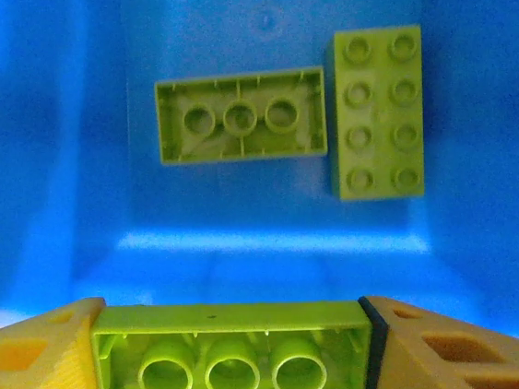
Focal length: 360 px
<question>Viewing this image upside down (turned, not mirrored), which side of the green lego near (376, 156) is the lime-green lego near (280, 352) on, right or left?</question>
<answer>right</answer>
<question>For someone standing opposite the camera and facing it, is the lime-green lego near (280, 352) to their left or right of the green lego near (376, 156)?</question>
<answer>right</answer>
<question>If the lens is focused on the lime-green lego near (280, 352), should I tell the photographer to turn the focus farther or nearer to sharpen the green lego near (376, 156)?</question>
<answer>farther</answer>
<question>If a horizontal line swept up the image from its bottom edge, which would it touch first, the lime-green lego near (280, 352) or the green lego near (376, 156)?</question>
<answer>the lime-green lego</answer>
